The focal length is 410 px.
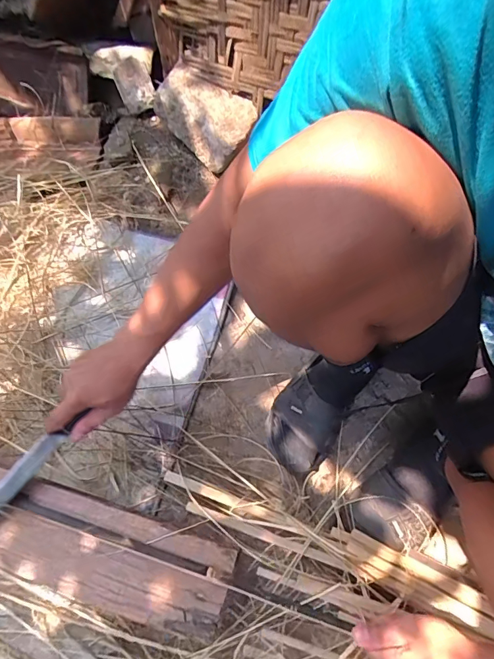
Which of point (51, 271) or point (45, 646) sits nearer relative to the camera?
point (45, 646)

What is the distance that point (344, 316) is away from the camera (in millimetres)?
255

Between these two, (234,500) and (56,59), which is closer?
(234,500)

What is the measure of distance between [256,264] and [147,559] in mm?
438

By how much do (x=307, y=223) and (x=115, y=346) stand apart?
367mm

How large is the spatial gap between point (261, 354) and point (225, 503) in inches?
10.04

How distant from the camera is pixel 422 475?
1.775 ft

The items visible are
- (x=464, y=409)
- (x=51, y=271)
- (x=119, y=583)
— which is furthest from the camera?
(x=51, y=271)

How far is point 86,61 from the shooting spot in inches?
37.01

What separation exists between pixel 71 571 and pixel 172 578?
0.13 metres

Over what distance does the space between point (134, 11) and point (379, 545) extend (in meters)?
1.17

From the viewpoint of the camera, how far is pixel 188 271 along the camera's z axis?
0.46 metres

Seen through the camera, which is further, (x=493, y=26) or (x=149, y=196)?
(x=149, y=196)

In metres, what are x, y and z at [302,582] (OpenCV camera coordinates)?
(0.071, 0.321, 0.526)

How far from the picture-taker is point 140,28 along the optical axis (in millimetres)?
991

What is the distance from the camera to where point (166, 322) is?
0.49 metres

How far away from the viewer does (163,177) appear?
864 mm

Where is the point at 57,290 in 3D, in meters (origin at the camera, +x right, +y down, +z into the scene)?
(-0.356, -0.072, 0.779)

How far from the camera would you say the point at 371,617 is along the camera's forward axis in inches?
20.49

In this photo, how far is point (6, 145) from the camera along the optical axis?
3.103 ft

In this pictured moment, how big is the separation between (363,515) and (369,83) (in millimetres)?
515

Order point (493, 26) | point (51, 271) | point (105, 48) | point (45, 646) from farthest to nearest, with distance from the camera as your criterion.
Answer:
point (105, 48) → point (51, 271) → point (45, 646) → point (493, 26)

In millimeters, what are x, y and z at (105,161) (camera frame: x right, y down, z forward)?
(-302, -359, 885)
